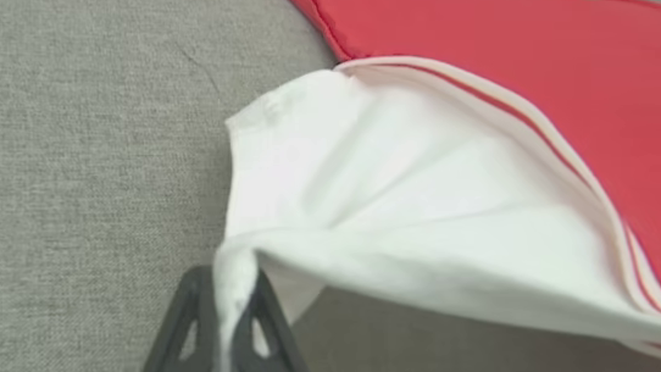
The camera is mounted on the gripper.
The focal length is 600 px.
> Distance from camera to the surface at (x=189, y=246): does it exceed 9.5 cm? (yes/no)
Yes.
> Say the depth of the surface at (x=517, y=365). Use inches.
Around 7.1 in.
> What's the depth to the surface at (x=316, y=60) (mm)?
Around 259 mm.
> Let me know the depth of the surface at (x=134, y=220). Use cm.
Around 16.9 cm.
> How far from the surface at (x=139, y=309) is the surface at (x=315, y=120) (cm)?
Around 7.7 cm.
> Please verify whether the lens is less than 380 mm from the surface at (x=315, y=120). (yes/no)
Yes.
